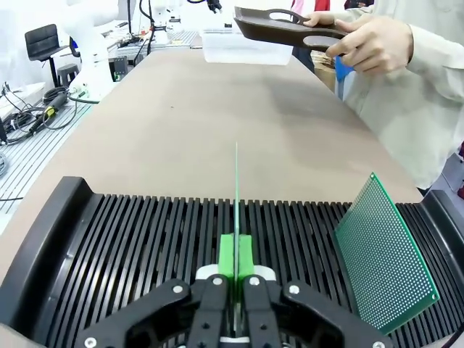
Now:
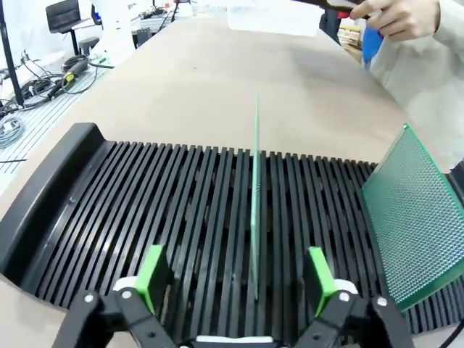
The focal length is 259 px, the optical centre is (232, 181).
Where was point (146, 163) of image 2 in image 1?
[134, 216]
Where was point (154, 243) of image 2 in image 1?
[149, 294]
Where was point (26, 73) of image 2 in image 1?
[7, 105]
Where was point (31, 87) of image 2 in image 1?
[13, 120]
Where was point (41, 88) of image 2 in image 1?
[23, 121]
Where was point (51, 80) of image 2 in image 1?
[32, 113]
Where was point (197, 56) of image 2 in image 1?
[175, 95]
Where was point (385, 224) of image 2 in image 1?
[355, 263]
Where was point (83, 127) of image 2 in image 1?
[72, 182]
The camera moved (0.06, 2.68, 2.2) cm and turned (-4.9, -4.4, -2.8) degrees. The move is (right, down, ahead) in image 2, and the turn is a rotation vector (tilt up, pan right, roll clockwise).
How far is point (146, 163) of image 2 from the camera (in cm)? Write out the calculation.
Match in image 1: (134, 216)
Lens distortion: too large to triangulate
Depth by eye ≈ 23.5 cm
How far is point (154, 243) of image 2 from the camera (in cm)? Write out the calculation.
Match in image 1: (149, 294)
Lens distortion: too large to triangulate
Depth by eye ≈ 17.7 cm
